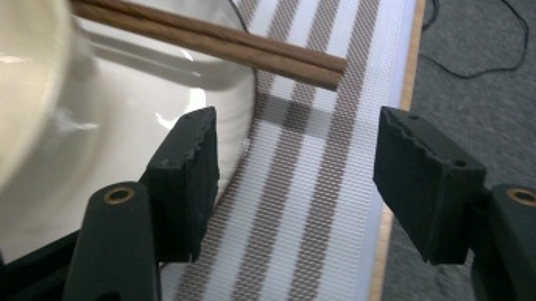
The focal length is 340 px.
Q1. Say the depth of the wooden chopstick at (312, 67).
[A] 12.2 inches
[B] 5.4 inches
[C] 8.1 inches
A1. B

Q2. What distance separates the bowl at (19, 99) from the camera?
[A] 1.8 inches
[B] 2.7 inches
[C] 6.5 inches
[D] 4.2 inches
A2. C

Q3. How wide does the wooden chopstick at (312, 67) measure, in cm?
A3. 1.3 centimeters

